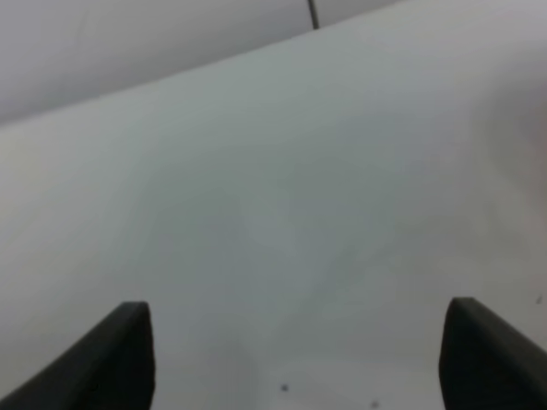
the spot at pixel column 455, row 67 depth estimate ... 292 millimetres
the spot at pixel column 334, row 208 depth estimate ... 259 millimetres
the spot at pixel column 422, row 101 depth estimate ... 284 millimetres
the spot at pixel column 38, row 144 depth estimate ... 335 millimetres
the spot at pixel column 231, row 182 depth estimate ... 283 millimetres
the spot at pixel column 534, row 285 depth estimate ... 217 millimetres
